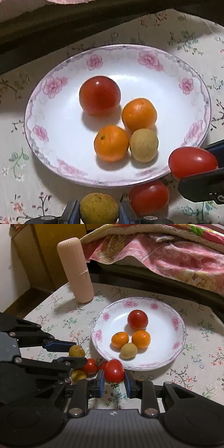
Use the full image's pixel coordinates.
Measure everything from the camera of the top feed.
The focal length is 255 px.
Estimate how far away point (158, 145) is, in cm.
23.5
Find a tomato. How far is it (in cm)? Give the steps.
Pixel: (100, 96)
Opposite edges: (93, 76), (106, 118)
Size in the image = sqrt((106 - 93)**2 + (118 - 76)**2) = 44 px
Actual size ~ 4.3 cm
Distance from the camera = focal length * actual size / size in the image = 255 * 4.3 / 44 = 24.9 cm
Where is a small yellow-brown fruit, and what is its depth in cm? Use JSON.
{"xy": [99, 212], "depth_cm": 14.7}
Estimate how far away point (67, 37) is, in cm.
30.6
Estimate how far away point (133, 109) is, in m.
0.229
